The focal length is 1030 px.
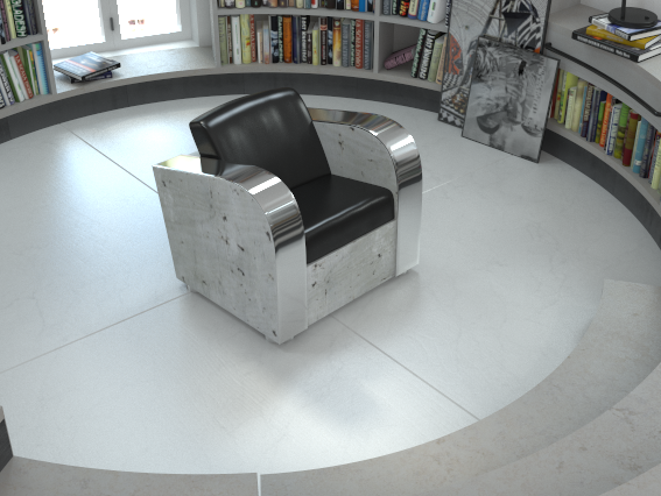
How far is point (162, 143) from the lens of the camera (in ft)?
18.1

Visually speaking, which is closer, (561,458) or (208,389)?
(561,458)

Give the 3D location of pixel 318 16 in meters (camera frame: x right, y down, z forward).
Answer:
(-0.07, -1.37, 6.14)

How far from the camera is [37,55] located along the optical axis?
5519mm

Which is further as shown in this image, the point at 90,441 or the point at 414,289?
the point at 414,289

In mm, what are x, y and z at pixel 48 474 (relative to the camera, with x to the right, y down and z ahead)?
(-737, 594, 2727)

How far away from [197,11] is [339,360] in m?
2.94

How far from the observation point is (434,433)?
3.61m

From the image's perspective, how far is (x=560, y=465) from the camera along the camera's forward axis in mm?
2983

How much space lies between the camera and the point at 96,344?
4.05 meters

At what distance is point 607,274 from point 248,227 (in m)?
1.65

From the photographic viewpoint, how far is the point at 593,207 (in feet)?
16.3

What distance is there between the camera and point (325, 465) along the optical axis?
137 inches

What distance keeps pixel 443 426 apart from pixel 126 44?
11.6ft

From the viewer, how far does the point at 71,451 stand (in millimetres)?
3548

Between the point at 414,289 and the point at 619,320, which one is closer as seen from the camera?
the point at 619,320

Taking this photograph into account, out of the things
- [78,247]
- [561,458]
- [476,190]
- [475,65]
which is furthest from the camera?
[475,65]

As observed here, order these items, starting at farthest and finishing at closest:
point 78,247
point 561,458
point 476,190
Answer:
point 476,190, point 78,247, point 561,458

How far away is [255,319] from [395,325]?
57 centimetres

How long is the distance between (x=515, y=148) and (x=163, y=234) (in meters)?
1.91

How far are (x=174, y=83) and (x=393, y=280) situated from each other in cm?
220

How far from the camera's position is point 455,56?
18.2 feet

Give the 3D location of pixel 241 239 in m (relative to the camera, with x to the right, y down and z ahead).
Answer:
(-0.33, -0.03, 3.90)
